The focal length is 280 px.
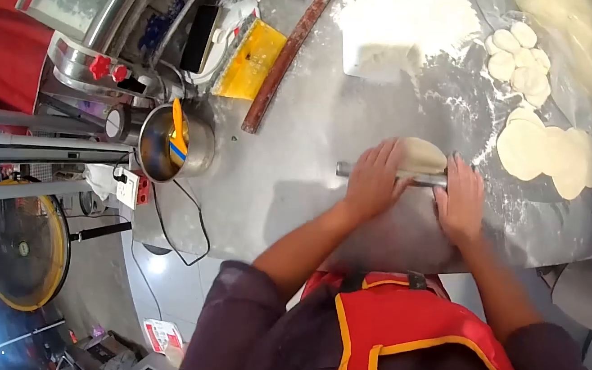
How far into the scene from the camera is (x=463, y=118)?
0.44 m

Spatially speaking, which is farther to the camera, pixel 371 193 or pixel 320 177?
pixel 320 177

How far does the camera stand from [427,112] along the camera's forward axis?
0.46 m

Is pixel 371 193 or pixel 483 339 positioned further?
pixel 371 193

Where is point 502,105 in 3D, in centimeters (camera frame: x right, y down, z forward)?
(40.5, -16.3, 42.2)

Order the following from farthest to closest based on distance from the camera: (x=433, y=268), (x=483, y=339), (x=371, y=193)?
(x=433, y=268) > (x=371, y=193) > (x=483, y=339)

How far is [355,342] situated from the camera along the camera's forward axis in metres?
0.21

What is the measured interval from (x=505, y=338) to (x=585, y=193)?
1.345 ft

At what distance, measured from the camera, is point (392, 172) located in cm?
43.3

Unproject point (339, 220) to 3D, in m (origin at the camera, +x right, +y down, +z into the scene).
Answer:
(0.066, 0.055, 0.423)

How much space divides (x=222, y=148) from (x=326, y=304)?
1.360 feet

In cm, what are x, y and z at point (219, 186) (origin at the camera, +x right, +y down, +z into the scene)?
(-17.0, 0.5, 59.4)

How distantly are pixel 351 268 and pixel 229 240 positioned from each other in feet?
0.88

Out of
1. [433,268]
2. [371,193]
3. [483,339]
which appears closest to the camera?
[483,339]

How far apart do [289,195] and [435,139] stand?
300 millimetres

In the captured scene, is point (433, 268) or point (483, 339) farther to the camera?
point (433, 268)

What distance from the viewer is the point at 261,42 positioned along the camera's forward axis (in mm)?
530

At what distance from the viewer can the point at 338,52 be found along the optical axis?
0.50 metres

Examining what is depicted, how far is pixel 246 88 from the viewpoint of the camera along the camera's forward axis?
1.772 feet

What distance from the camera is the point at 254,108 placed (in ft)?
1.76

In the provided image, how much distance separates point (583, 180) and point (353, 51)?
581mm

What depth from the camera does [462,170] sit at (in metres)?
0.42

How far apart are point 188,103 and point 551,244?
2.858 feet
